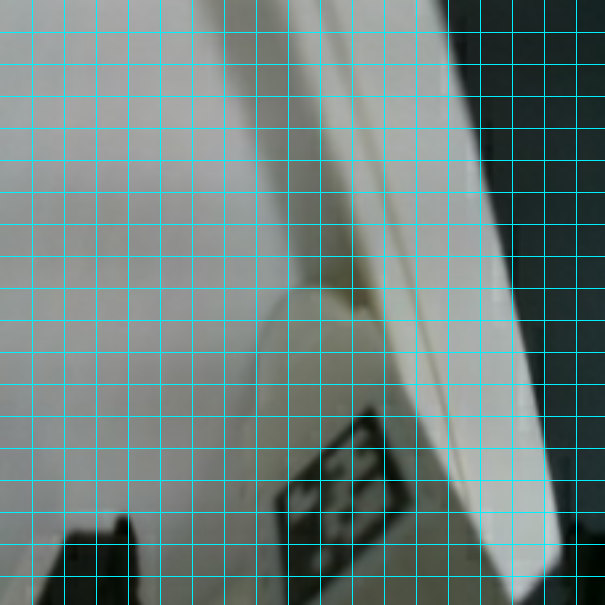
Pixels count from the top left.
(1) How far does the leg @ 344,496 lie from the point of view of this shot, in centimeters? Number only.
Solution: 8
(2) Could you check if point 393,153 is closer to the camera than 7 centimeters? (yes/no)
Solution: no
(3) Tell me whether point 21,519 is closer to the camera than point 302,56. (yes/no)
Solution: no
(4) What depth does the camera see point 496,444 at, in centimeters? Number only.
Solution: 12
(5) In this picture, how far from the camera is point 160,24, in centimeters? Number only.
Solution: 13
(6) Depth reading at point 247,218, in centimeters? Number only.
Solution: 14
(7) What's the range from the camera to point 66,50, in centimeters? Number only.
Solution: 13
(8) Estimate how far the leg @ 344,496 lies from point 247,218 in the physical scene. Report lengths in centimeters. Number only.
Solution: 7
